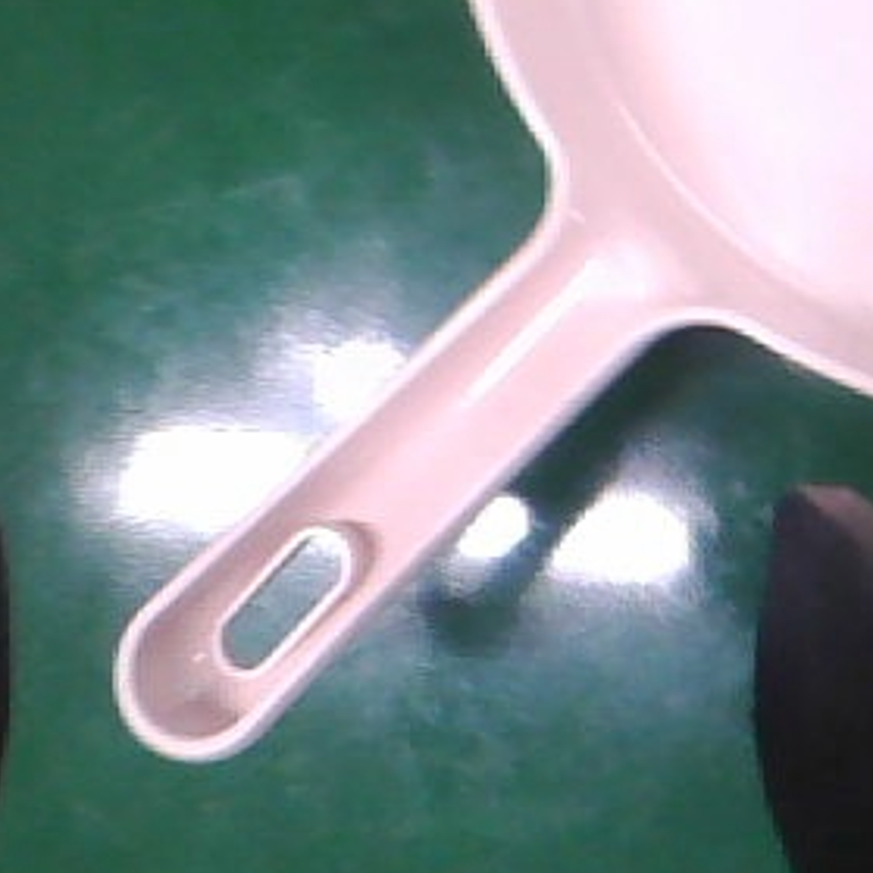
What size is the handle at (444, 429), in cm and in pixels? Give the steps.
Actual size ≈ 12.4 cm
Edges: (138, 736), (629, 244)
Size in pixels = √((629 − 138)² + (736 − 244)²) = 695 px
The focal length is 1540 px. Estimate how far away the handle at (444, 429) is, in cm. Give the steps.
Distance = focal length × actual size / size in pixels = 1540 × 12.4 / 695 = 27.5 cm
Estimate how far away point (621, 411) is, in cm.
35.5
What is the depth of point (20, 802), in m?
0.387
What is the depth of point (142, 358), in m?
0.395
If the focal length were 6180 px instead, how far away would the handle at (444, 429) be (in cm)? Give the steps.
Distance = focal length × actual size / size in pixels = 6180 × 12.4 / 695 = 110.3 cm
